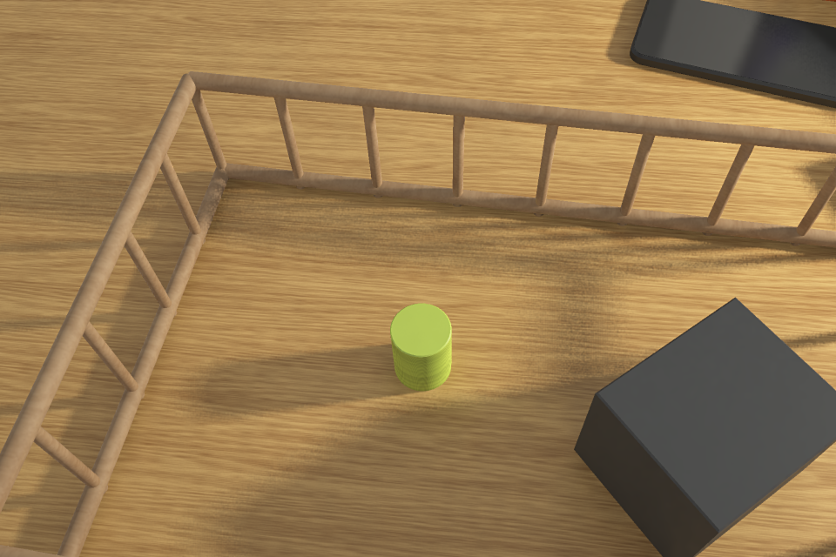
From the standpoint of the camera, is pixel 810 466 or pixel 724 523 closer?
pixel 724 523

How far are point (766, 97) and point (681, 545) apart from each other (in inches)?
12.26

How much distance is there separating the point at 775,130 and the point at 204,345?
30.8cm

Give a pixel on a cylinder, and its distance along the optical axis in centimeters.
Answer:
(421, 346), 36.4 centimeters

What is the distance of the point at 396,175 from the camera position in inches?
18.62

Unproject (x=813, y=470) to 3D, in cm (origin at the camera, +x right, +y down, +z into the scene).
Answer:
(18.7, 9.1, 36.5)

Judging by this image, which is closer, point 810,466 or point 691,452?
point 691,452

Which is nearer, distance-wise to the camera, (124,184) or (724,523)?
(724,523)

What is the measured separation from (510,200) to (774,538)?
21.8cm

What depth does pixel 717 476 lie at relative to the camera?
0.978ft

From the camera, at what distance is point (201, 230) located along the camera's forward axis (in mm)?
443

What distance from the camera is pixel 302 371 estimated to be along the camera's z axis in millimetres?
402

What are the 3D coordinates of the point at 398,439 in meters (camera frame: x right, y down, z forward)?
(-0.010, 0.079, 0.380)

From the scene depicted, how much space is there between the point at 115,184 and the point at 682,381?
35.0 centimetres

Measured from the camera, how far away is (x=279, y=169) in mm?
466

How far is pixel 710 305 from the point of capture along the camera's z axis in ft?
1.364

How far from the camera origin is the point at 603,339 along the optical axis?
40.7cm

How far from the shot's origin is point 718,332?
0.332 metres
